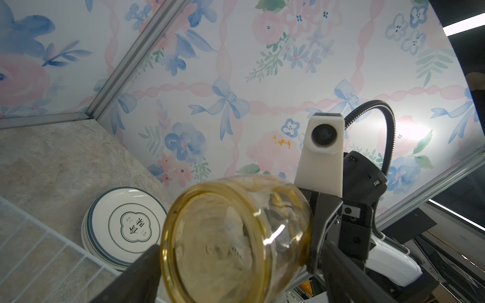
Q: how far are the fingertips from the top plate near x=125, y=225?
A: It's 15.3 inches.
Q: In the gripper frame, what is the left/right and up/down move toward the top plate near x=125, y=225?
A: Shift 9.7 inches left and 8.3 inches down.
